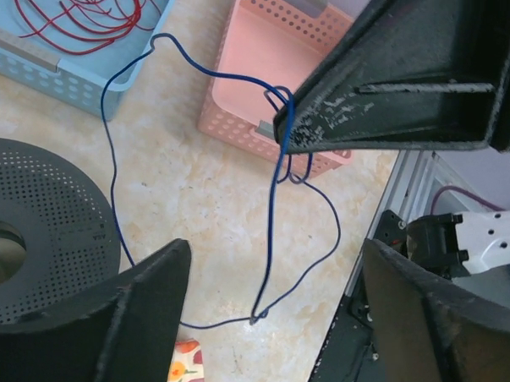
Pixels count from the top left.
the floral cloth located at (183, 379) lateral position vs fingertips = left 0.090 metres
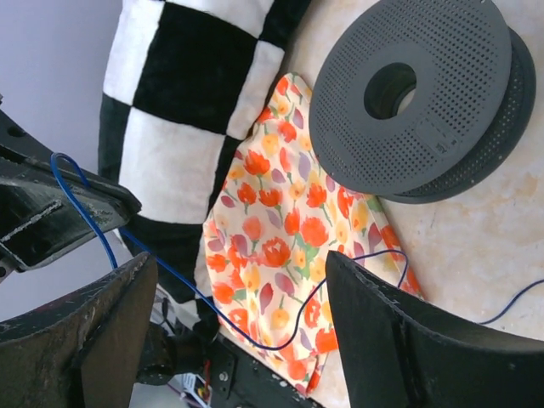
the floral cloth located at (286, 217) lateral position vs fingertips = right 0.054 metres
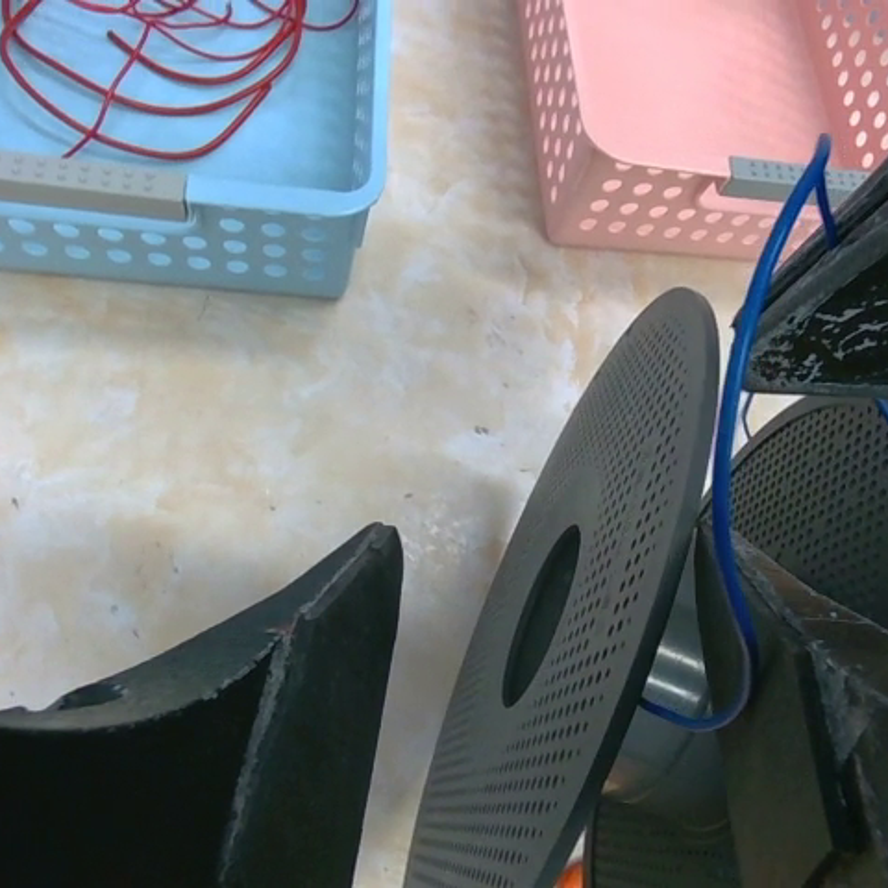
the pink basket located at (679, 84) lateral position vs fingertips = right 0.076 metres
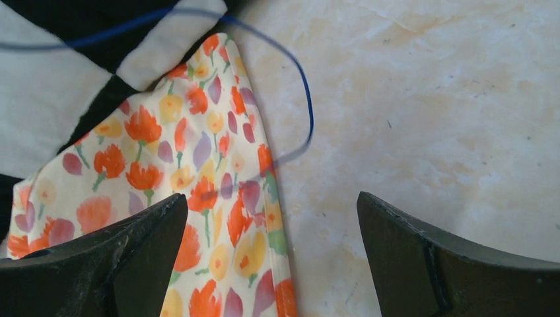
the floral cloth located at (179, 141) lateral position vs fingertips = left 0.101 metres
